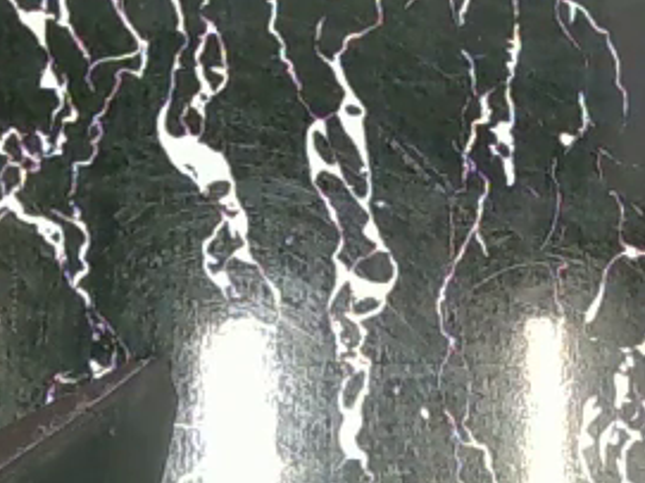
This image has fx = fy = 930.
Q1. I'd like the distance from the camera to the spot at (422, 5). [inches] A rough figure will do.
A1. I'd say 15 inches.

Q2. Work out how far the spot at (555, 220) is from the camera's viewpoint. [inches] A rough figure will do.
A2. Roughly 15 inches.

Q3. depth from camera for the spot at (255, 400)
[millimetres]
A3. About 342 millimetres.

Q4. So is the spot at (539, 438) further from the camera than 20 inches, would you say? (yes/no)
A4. No.

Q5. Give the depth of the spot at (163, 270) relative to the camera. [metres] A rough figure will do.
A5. Estimated at 0.34 metres.

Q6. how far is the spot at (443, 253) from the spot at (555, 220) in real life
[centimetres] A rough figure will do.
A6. Somewhere around 5 centimetres.

